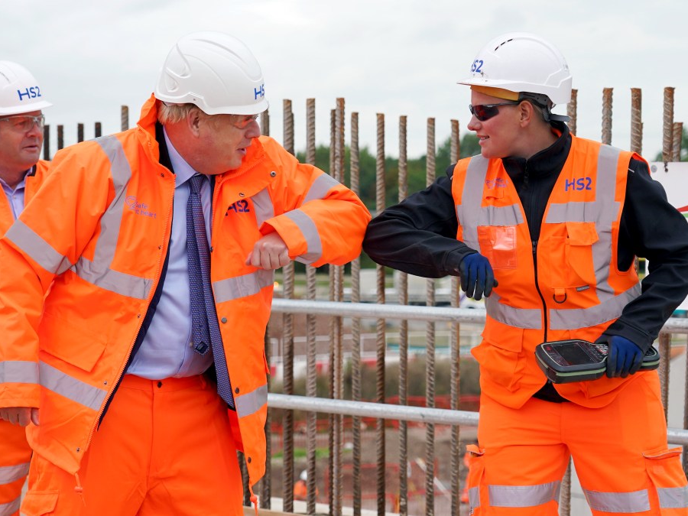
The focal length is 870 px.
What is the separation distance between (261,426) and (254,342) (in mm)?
324

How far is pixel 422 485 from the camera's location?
38.7 metres

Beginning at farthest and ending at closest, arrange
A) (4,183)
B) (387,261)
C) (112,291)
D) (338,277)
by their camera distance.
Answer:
(338,277), (4,183), (387,261), (112,291)

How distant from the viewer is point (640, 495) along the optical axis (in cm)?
333

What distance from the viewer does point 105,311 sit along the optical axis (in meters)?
3.14

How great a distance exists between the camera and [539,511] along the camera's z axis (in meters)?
3.44

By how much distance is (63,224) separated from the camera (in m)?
3.05

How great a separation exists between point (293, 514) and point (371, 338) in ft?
169

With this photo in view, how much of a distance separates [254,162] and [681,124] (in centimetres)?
316

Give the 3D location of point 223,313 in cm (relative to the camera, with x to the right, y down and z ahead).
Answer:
(-44, 20, 320)

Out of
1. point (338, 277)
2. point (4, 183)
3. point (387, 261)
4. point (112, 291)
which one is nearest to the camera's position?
point (112, 291)

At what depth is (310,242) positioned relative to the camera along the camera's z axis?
10.9ft

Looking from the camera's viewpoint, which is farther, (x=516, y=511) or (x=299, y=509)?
(x=299, y=509)

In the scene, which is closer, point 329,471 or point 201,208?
point 201,208

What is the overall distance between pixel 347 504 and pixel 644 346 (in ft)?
84.9

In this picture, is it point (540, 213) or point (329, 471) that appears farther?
point (329, 471)

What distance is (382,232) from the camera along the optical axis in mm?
3663

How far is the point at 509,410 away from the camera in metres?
3.52

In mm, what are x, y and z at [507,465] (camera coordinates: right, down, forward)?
(648, 822, 3439)

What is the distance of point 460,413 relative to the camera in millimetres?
5074

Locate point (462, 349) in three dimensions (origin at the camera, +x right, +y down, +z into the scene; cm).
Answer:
(823, 635, 6023)

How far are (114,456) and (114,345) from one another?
42cm

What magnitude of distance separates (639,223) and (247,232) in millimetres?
1518
